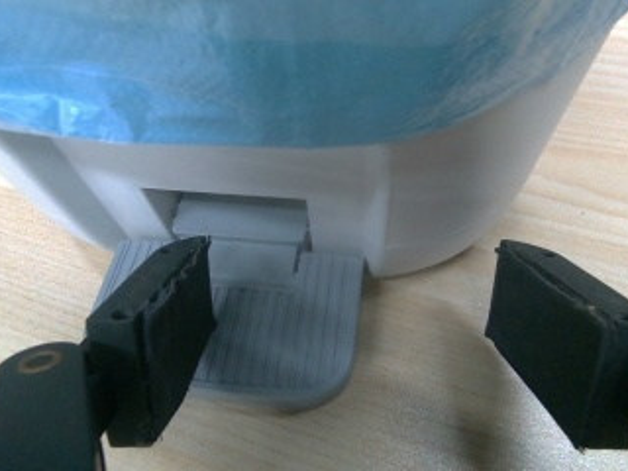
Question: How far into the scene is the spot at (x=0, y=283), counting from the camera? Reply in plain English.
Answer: The range from the camera to the spot at (x=0, y=283) is 13.5 centimeters.

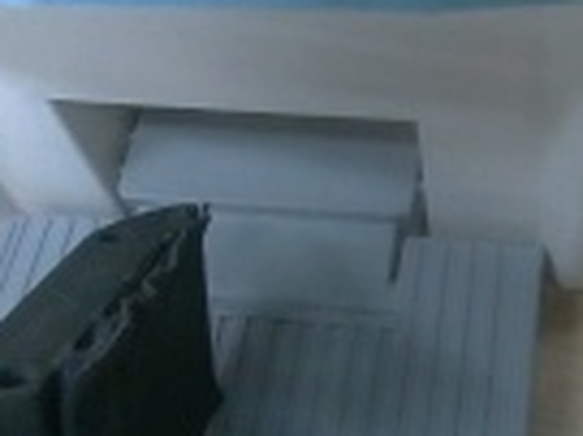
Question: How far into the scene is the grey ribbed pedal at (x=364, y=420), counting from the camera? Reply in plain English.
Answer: The range from the camera to the grey ribbed pedal at (x=364, y=420) is 10.9 centimeters.

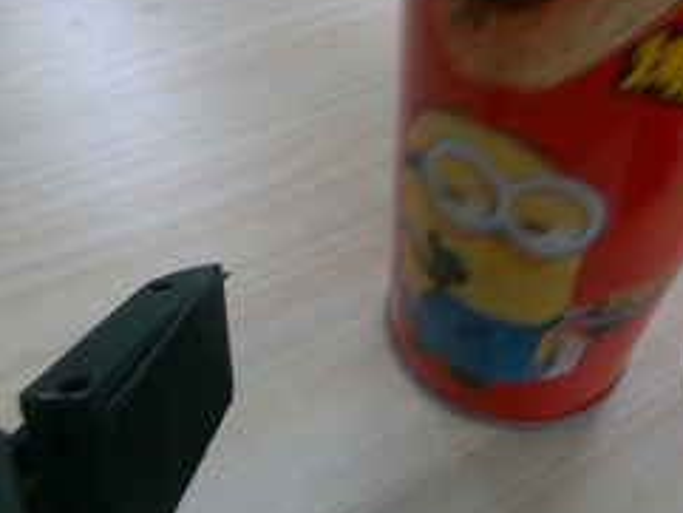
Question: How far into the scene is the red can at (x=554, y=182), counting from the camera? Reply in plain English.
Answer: The range from the camera to the red can at (x=554, y=182) is 9.4 centimeters.

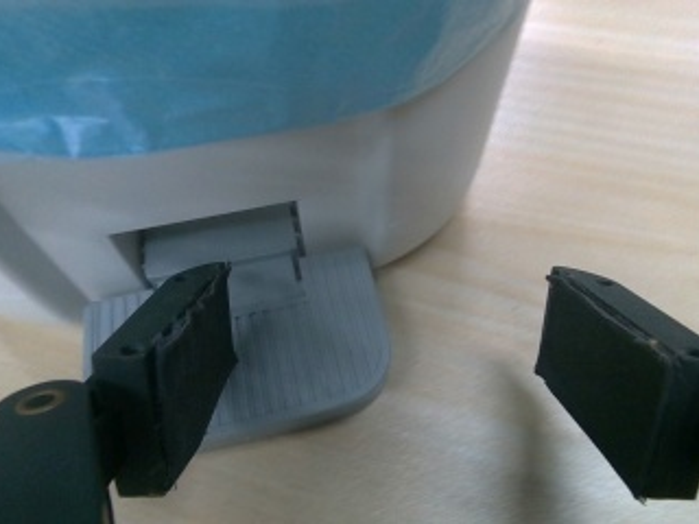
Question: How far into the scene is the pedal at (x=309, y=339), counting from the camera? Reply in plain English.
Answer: The range from the camera to the pedal at (x=309, y=339) is 9.7 centimeters.

